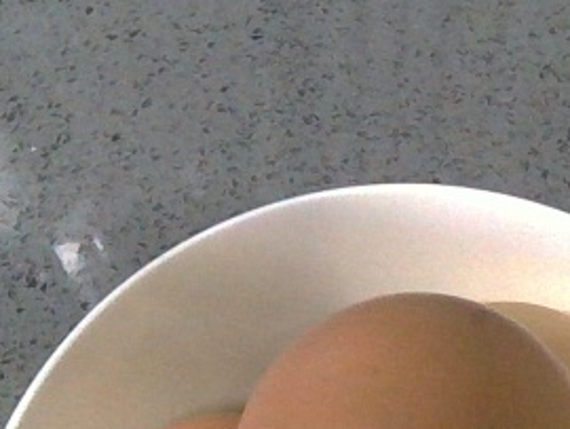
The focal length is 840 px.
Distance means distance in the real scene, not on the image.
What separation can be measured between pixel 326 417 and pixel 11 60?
0.192m

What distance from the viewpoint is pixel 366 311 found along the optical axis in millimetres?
90

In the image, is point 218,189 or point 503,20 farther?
point 503,20

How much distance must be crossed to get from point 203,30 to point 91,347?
0.144m

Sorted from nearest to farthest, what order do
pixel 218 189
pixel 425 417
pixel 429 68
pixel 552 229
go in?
pixel 425 417 < pixel 552 229 < pixel 218 189 < pixel 429 68

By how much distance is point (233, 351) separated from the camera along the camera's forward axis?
0.462 ft

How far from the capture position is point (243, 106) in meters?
0.228

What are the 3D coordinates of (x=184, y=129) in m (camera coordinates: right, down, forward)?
(-0.025, -0.021, 0.223)

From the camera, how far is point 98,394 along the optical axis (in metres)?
0.127

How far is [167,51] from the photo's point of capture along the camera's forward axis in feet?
0.801

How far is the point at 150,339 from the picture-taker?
132 mm

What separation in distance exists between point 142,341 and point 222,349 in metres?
0.015

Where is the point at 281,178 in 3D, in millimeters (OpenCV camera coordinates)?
(0, -9, 210)

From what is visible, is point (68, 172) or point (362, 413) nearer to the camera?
point (362, 413)

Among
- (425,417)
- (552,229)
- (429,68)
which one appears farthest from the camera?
(429,68)

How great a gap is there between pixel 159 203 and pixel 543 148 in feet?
0.317

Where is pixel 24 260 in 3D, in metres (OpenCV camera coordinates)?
(-0.059, 0.011, 0.198)

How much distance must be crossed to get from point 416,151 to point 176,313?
9.9 centimetres

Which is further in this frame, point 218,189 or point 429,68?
point 429,68

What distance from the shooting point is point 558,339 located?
0.404 feet

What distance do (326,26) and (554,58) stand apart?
65mm

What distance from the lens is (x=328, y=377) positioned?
0.084 metres

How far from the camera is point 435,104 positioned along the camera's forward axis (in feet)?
0.735
